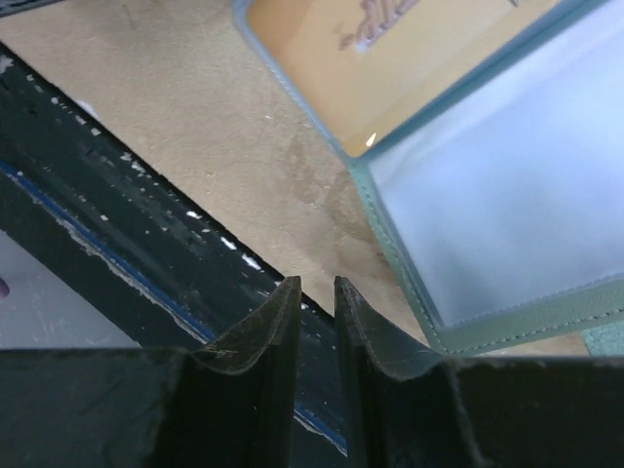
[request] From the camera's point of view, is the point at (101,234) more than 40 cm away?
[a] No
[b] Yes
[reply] [a]
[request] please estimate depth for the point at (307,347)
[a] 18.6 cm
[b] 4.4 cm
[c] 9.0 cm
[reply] [a]
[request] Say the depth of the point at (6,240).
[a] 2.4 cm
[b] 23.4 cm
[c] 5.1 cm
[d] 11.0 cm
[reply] [b]
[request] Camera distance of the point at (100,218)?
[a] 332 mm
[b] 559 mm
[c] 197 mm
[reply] [c]
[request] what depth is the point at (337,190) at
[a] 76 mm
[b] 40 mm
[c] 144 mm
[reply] [c]
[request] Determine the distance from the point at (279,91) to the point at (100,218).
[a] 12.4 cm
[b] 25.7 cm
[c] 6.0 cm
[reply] [a]
